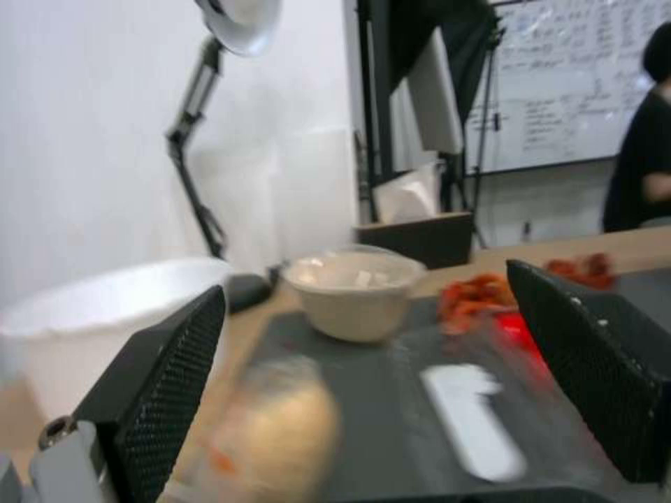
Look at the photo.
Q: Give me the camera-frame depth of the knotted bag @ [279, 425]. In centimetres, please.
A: It's 21.2 centimetres away.
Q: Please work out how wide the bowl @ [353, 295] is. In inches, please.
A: 5.2 inches wide.
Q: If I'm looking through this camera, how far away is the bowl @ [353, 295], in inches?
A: About 15.4 inches from the camera.
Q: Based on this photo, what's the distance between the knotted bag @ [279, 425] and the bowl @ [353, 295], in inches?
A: Roughly 7.6 inches in a straight line.
